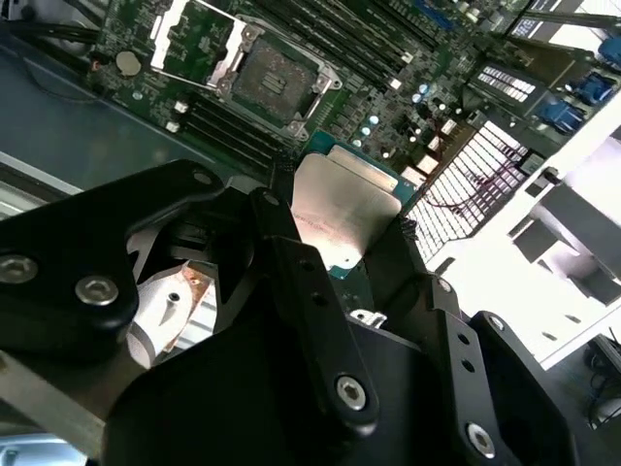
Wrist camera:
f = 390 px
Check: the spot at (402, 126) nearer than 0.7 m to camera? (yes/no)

Yes

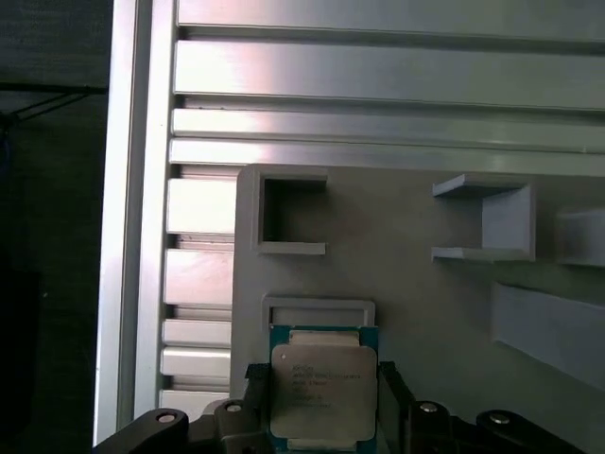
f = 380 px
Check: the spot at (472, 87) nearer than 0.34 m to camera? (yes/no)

Yes

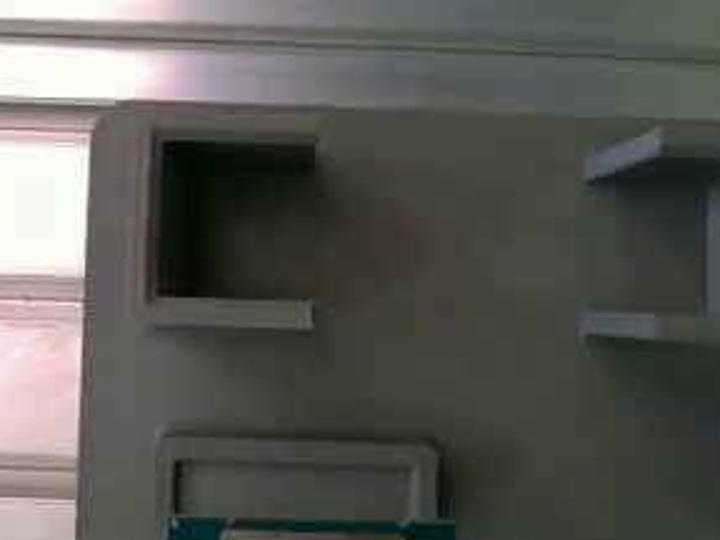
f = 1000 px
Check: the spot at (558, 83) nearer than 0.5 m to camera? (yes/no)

Yes

